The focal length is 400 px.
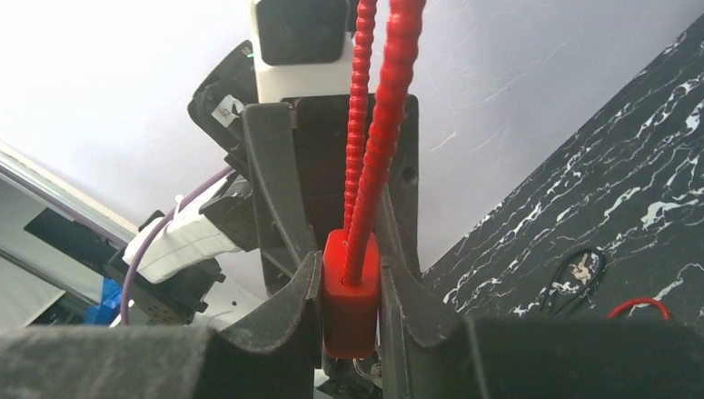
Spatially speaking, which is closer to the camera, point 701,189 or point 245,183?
point 245,183

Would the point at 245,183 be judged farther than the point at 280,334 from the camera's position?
Yes

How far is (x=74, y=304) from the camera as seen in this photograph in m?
2.797

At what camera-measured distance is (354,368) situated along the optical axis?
525 mm

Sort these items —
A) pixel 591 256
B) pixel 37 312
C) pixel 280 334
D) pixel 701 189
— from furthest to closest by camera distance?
pixel 37 312
pixel 591 256
pixel 701 189
pixel 280 334

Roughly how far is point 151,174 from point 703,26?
95.8 cm

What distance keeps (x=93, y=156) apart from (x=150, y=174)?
0.361ft

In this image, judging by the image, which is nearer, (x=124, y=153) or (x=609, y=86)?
(x=609, y=86)

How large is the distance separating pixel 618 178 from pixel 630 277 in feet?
0.541

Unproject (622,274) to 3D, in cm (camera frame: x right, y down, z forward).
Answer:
(30.3, 8.3, 42.8)

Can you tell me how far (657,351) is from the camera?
3.4cm

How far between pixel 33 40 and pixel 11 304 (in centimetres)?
263.9

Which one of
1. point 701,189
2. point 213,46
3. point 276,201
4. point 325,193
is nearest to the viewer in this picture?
point 276,201

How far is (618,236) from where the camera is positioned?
0.464m

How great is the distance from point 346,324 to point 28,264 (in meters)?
3.365

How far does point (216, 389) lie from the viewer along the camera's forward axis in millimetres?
37

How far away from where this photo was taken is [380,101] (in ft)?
0.242

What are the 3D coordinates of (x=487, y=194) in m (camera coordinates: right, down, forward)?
(0.271, -0.009, 0.782)

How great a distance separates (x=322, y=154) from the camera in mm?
205

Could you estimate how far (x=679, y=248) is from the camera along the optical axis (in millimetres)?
395

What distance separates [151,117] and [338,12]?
2.167 ft

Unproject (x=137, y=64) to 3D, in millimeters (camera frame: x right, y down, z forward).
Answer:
(-375, -235, 697)

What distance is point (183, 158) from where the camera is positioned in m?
0.765
